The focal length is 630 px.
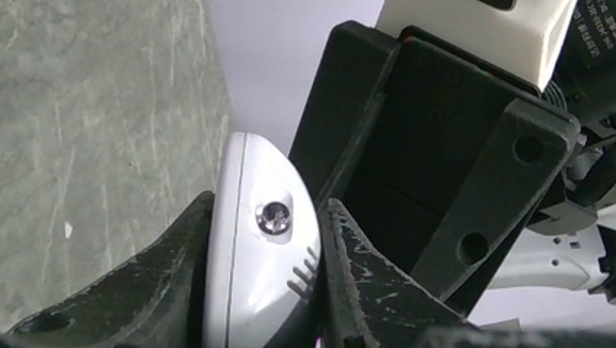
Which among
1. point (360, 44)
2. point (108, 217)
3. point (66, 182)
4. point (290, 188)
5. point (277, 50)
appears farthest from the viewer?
point (277, 50)

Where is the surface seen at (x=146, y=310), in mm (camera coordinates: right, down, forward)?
(-21, 18, 83)

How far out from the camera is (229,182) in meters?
0.112

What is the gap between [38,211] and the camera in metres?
0.353

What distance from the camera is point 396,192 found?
21.5 cm

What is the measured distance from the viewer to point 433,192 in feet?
0.687

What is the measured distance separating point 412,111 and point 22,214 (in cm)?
23.3

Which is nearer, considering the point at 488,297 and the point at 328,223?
the point at 328,223

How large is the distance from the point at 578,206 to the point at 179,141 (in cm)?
37.5

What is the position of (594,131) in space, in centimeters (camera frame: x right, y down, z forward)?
(13.0, -1.9, 28.4)

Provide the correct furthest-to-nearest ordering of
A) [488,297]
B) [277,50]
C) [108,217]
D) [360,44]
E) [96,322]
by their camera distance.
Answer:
1. [488,297]
2. [277,50]
3. [108,217]
4. [360,44]
5. [96,322]

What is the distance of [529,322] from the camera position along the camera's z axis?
864mm

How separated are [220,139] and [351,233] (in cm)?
60.2

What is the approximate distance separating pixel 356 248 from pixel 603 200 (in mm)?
255

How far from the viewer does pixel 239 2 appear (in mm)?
782

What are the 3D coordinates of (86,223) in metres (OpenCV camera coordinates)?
(-0.140, 0.031, 0.399)

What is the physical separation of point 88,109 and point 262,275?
358mm

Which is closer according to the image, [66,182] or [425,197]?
[425,197]

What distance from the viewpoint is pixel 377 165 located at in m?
0.215

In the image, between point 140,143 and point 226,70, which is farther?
point 226,70

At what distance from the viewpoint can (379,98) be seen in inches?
7.95

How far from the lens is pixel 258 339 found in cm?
10.1

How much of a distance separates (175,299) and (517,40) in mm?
144
